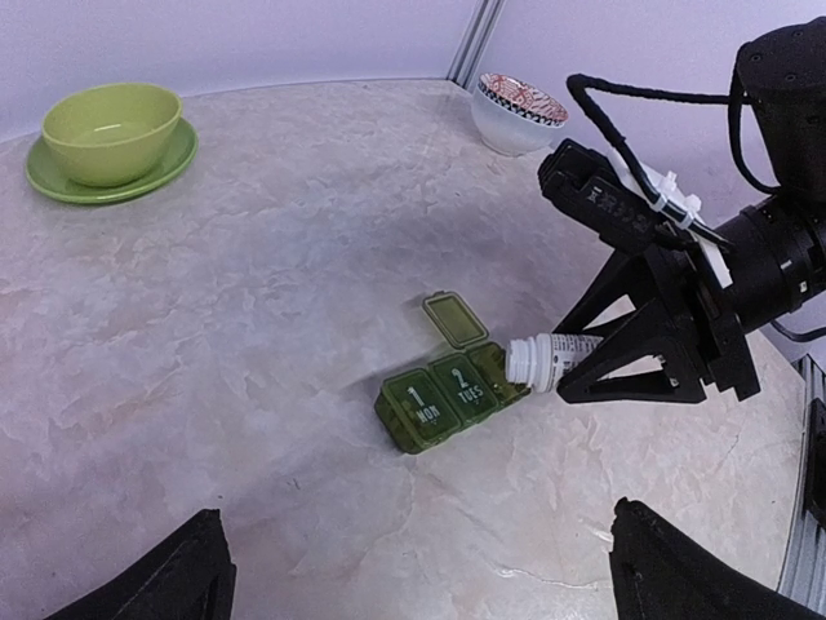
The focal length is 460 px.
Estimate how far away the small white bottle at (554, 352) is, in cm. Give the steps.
True size ≈ 3.0 cm
Opposite edges: (554, 333), (554, 388)
Apparent size = 388 − 333 = 55 px
Distance = focal length × true size ÷ apparent size = 460 × 3.0 ÷ 55 = 25.1 cm
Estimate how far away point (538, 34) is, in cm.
62.6
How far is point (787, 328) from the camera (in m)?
0.511
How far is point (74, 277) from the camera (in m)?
0.230
